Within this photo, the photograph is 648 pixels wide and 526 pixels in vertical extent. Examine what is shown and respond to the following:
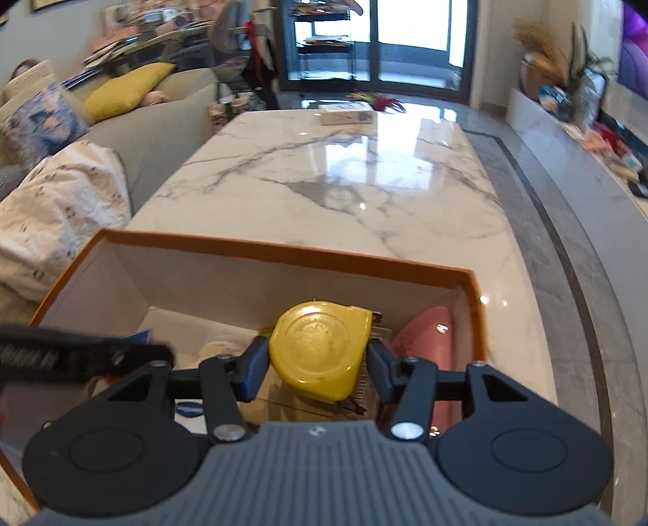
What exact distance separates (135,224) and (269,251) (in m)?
0.36

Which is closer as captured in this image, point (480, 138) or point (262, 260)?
point (262, 260)

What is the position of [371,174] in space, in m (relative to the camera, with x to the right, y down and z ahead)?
(0.084, -0.161, 0.470)

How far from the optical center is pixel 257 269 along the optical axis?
0.680ft

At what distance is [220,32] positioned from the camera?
1247 mm

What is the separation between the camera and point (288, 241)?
369 mm

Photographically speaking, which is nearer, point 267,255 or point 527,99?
point 267,255

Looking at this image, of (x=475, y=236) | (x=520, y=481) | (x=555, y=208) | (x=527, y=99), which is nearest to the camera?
(x=520, y=481)

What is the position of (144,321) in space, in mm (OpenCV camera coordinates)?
(-192, 54, 289)

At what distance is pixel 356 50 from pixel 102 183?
7.613 ft

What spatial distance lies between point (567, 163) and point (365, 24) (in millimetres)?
1892

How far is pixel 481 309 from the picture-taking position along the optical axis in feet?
0.48

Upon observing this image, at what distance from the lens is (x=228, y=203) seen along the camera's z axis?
1.432ft

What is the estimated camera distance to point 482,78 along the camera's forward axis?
6.010 feet

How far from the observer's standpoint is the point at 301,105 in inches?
81.71

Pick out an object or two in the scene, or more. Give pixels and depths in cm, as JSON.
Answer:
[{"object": "yellow tape measure", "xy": [320, 350], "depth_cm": 13.6}]

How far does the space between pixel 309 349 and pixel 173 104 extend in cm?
131.5

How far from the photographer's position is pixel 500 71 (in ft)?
5.59
